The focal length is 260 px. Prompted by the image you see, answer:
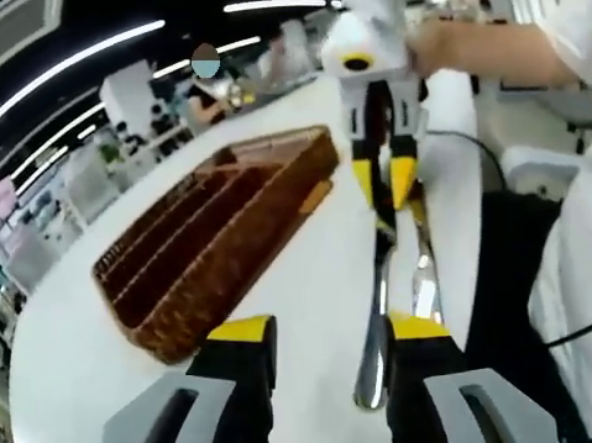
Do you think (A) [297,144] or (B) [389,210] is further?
(A) [297,144]

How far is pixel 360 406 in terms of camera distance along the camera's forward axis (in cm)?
11.7

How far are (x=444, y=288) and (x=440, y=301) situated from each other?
0.011 m

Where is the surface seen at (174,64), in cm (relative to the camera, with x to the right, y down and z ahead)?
(-192.5, -235.3, 317.9)

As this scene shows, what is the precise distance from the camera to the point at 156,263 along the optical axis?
0.246m

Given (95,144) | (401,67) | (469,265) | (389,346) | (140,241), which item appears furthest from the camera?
(95,144)

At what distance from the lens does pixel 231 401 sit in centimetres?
5.4

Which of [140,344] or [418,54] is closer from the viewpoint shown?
[140,344]

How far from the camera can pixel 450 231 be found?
7.31 inches

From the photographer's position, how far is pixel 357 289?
0.605ft

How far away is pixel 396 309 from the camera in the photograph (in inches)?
6.23

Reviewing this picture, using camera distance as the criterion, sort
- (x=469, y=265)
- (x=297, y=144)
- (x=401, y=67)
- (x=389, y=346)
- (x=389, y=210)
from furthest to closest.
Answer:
(x=297, y=144)
(x=389, y=210)
(x=401, y=67)
(x=469, y=265)
(x=389, y=346)

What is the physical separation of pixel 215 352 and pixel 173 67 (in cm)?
434.0

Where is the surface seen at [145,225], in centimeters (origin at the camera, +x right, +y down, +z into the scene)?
(-24.7, 0.9, 37.7)

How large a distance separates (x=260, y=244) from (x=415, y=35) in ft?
0.866

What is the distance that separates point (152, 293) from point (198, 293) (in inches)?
3.44

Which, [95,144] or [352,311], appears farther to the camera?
[95,144]

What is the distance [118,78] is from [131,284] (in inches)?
155.16

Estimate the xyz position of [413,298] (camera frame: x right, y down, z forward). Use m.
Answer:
(0.078, 0.053, 0.158)

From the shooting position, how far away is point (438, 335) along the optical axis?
8.1 centimetres

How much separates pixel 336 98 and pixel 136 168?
95.00 inches

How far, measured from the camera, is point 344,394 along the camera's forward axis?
0.127 m

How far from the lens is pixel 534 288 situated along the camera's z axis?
0.626 feet
